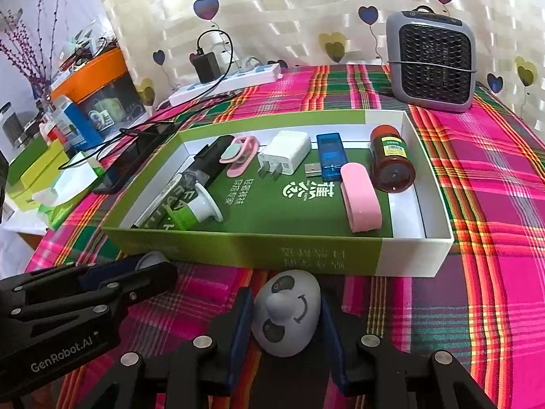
[request] The brown bottle at (393, 170) or the white charger at (288, 148): which one is farther away from the camera? Tell me briefly.
[reply] The white charger is further away.
[request] How wide is the blue USB stick at (332, 157), for grasping purposes in meters? No need to be exact. Tell me briefly.
[reply] My estimate is 0.02m.
[request] the grey heater at (430, 49) or the green box at (417, 250) nearer to camera
Tell me briefly.
[reply] Pretty sure it's the green box.
